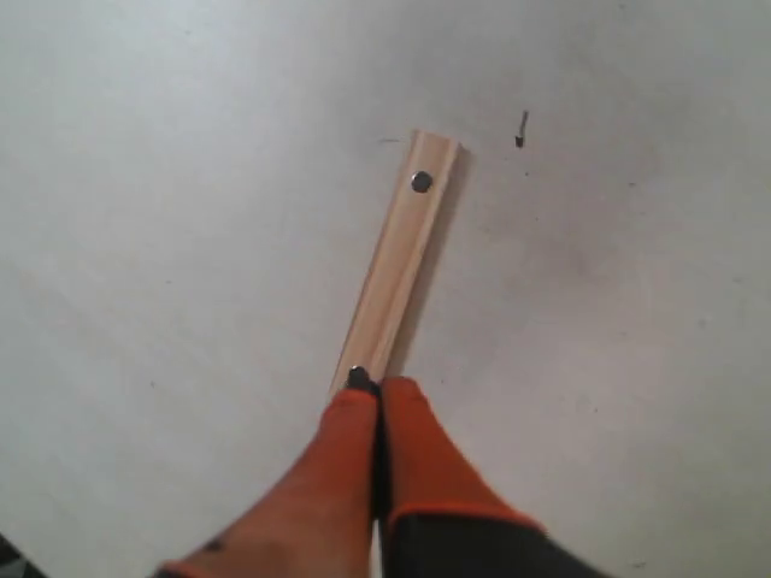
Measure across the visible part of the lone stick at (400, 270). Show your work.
Physical size ~ 1.8 cm
Opposite edges: (371, 261), (417, 276)
Size in pixels = sqrt((417 - 371)**2 + (276 - 261)**2) = 48 px
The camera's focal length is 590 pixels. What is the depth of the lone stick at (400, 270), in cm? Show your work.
Distance = focal length * physical size / size in pixels = 590 * 1.8 / 48 = 22.1 cm
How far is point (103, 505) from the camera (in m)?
0.247
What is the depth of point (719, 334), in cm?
20.2
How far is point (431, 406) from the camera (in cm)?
22.1
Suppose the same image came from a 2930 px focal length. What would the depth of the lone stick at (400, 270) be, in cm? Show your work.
Distance = focal length * physical size / size in pixels = 2930 * 1.8 / 48 = 109.9 cm
